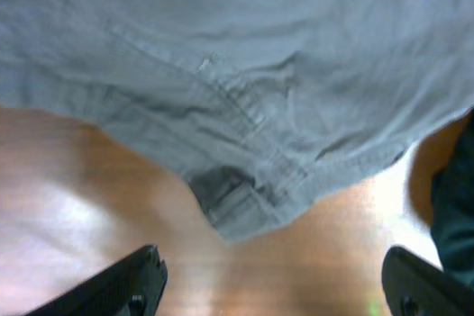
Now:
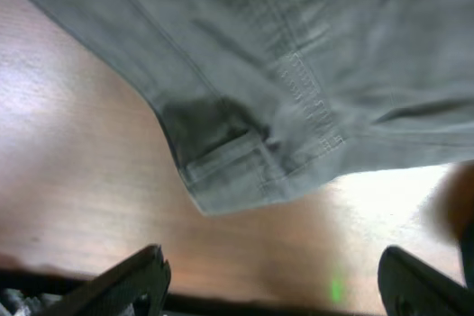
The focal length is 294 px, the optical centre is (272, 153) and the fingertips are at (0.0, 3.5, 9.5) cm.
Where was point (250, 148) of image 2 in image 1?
[245, 193]
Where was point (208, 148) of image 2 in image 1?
[219, 198]
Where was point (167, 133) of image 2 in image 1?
[196, 195]
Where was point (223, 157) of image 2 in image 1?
[230, 202]
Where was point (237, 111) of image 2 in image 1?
[233, 172]
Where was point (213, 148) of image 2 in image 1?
[222, 198]
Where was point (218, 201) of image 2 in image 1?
[232, 231]
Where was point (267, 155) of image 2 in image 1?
[257, 196]
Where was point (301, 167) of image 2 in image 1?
[282, 199]
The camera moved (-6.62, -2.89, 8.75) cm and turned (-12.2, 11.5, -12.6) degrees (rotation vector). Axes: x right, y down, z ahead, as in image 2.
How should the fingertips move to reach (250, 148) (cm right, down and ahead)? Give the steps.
In image 1: (245, 193)
Lens distortion: small
Without the rotation = (245, 193) rotated by (12.2, -11.5, 12.6) degrees = (183, 117)
Shift in x = 183 − 250 = -67 px
Pixels from centre = 183 − 272 = -89 px
Depth = (focal length × move right − pixels from centre × move ahead) / shift = (294 × (-6.62) − (-89) × 8.75) / (-67) = (-1946.28 − (-778.75)) / (-67) = -1167.53 / (-67) = 17.4 cm
Right of the camera = (x − centre x) × depth / focal length = (250 − 272) × 17.4 / 294 = -1.3 cm
Down from the camera = (y − centre y) × depth / focal length = (148 − 153) × 17.4 / 294 = -0.3 cm
From the fingertips = (right, down, depth) − fingertips = (-1.3, -0.3, 17.4) − (0.0, 3.5, 9.5) = (-1.3, -3.8, 7.9) cm
Between the fingers? no
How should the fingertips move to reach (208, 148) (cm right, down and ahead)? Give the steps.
In image 1: (219, 198)
Lens distortion: small
Without the rotation = (219, 198) rotated by (12.2, -11.5, 12.6) degrees = (153, 116)
Shift in x = 153 − 208 = -55 px
Pixels from centre = 153 − 272 = -119 px
Depth = (focal length × move right − pixels from centre × move ahead) / shift = (294 × (-6.62) − (-119) × 8.75) / (-55) = (-1946.28 − (-1041.25)) / (-55) = -905.03 / (-55) = 16.5 cm
Right of the camera = (x − centre x) × depth / focal length = (208 − 272) × 16.5 / 294 = -3.6 cm
Down from the camera = (y − centre y) × depth / focal length = (148 − 153) × 16.5 / 294 = -0.3 cm
From the fingertips = (right, down, depth) − fingertips = (-3.6, -0.3, 16.5) − (0.0, 3.5, 9.5) = (-3.6, -3.8, 7.0) cm
Between the fingers? no
